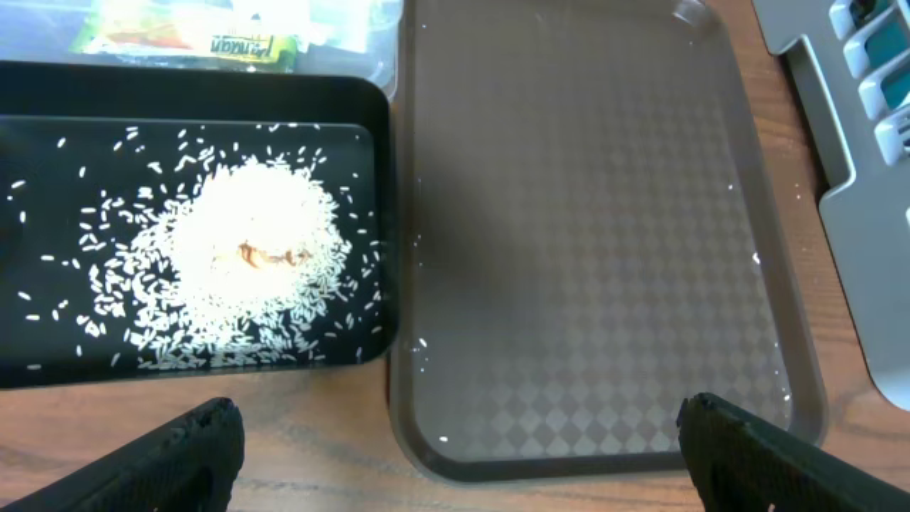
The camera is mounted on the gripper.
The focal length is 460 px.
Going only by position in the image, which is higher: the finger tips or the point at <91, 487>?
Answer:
In the image, the finger tips appear higher than the point at <91, 487>.
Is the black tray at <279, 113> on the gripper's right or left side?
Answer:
I'd say left.
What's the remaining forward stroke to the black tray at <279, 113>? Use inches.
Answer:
Looks like 10.2 inches.
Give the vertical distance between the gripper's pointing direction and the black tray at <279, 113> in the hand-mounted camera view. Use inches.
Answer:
0.8 inches up.
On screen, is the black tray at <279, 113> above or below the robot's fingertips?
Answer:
In the image, the black tray at <279, 113> is above the robot's fingertips.
